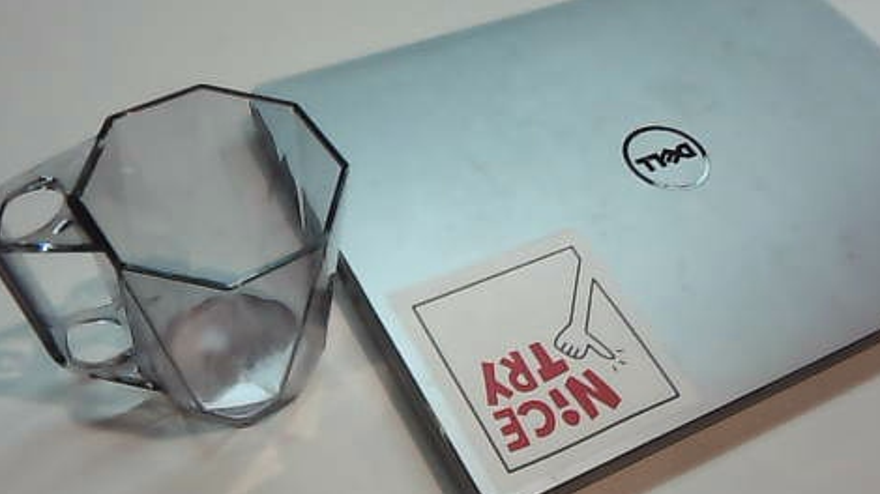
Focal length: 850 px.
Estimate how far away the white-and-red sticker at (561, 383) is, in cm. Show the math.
Real size: about 9.1 cm
Opposite edges: (489, 262), (606, 458)
Apparent size = sqrt((606 - 489)^2 + (458 - 262)^2) = 228 px
Distance = focal length * real size / apparent size = 850 * 9.1 / 228 = 33.9 cm
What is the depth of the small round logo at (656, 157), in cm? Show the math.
Real size: about 4.0 cm
Opposite edges: (624, 157), (708, 157)
Apparent size = 708 - 624 = 84 px
Distance = focal length * real size / apparent size = 850 * 4.0 / 84 = 40.5 cm
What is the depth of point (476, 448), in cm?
30.2
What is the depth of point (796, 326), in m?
0.346
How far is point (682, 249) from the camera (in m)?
0.362
